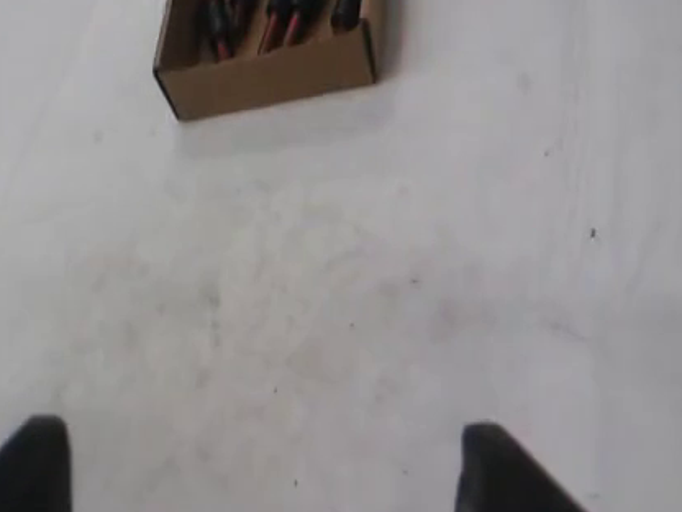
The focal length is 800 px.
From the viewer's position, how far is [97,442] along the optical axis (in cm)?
37.7

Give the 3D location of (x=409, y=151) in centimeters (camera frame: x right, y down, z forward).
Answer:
(3.4, -5.2, 40.3)

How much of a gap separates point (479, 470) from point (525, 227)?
0.272 metres

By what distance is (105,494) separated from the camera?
362 mm

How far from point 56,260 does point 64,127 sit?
0.098 metres

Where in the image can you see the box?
[271,74]

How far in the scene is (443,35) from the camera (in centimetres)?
43.7

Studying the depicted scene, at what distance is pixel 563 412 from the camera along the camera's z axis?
0.329m

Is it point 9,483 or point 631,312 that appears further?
point 631,312

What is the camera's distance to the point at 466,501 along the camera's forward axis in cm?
11.9

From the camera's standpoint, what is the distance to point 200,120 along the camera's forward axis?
0.460 meters

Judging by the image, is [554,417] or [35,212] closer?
[554,417]

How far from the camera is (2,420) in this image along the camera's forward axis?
401mm

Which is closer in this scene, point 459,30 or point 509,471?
point 509,471

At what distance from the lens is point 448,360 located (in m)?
0.352

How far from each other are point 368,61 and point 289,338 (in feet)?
0.512

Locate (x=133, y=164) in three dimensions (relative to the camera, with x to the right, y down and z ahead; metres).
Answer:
(-0.118, -0.052, 0.455)

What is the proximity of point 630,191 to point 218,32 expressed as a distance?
265 mm
